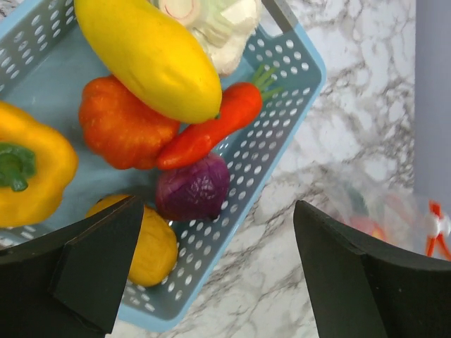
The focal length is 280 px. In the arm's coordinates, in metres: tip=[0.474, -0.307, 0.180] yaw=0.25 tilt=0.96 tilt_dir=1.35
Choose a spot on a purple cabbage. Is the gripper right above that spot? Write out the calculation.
Purple cabbage: pixel (192, 191)
Where the gripper would land: (155, 189)
Error right in the picture ≈ 0.024 m
Error up in the picture ≈ -0.002 m
Picture right, in the arm's axes = (cos(yaw), sin(yaw)) = (cos(0.25), sin(0.25)) = (0.969, 0.247)
Picture up, in the arm's axes = (-sin(yaw), cos(yaw)) = (-0.247, 0.969)
Move = error right × picture right + error up × picture up = 0.024 × (0.969, 0.247) + (-0.002) × (-0.247, 0.969) = (0.024, 0.004) m
Goal = tip + move = (0.474, -0.307) + (0.024, 0.004) = (0.498, -0.303) m
Length of the move = √(0.024² + 0.004²) = 0.024 m
Lined up (within 0.02 m)? 0.024 ≥ 0.02, so no
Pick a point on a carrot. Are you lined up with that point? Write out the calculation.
Carrot: pixel (243, 98)
Where the gripper would land: (155, 189)
Error right in the picture ≈ 0.085 m
Error up in the picture ≈ 0.083 m
Picture right, in the arm's axes = (cos(yaw), sin(yaw)) = (cos(0.25), sin(0.25)) = (0.969, 0.247)
Picture up, in the arm's axes = (-sin(yaw), cos(yaw)) = (-0.247, 0.969)
Move = error right × picture right + error up × picture up = 0.085 × (0.969, 0.247) + 0.083 × (-0.247, 0.969) = (0.062, 0.101) m
Goal = tip + move = (0.474, -0.307) + (0.062, 0.101) = (0.536, -0.206) m
Length of the move = √(0.062² + 0.101²) = 0.119 m
Lined up (within 0.02 m)? 0.119 ≥ 0.02, so no
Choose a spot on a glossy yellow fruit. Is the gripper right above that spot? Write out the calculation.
Glossy yellow fruit: pixel (153, 55)
Where the gripper would land: (155, 189)
Error right in the picture ≈ -0.020 m
Error up in the picture ≈ 0.088 m
Picture right, in the arm's axes = (cos(yaw), sin(yaw)) = (cos(0.25), sin(0.25)) = (0.969, 0.247)
Picture up, in the arm's axes = (-sin(yaw), cos(yaw)) = (-0.247, 0.969)
Move = error right × picture right + error up × picture up = -0.020 × (0.969, 0.247) + 0.088 × (-0.247, 0.969) = (-0.041, 0.080) m
Goal = tip + move = (0.474, -0.307) + (-0.041, 0.080) = (0.433, -0.227) m
Length of the move = √((-0.041)² + 0.080²) = 0.090 m
Lined up (within 0.02 m)? 0.090 ≥ 0.02, so no
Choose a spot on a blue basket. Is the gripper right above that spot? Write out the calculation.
Blue basket: pixel (49, 63)
Where the gripper would land: (155, 189)
Error right in the picture ≈ -0.073 m
Error up in the picture ≈ 0.106 m
Picture right, in the arm's axes = (cos(yaw), sin(yaw)) = (cos(0.25), sin(0.25)) = (0.969, 0.247)
Picture up, in the arm's axes = (-sin(yaw), cos(yaw)) = (-0.247, 0.969)
Move = error right × picture right + error up × picture up = -0.073 × (0.969, 0.247) + 0.106 × (-0.247, 0.969) = (-0.097, 0.085) m
Goal = tip + move = (0.474, -0.307) + (-0.097, 0.085) = (0.377, -0.222) m
Length of the move = √((-0.097)² + 0.085²) = 0.129 m
Lined up (within 0.02 m)? 0.129 ≥ 0.02, so no
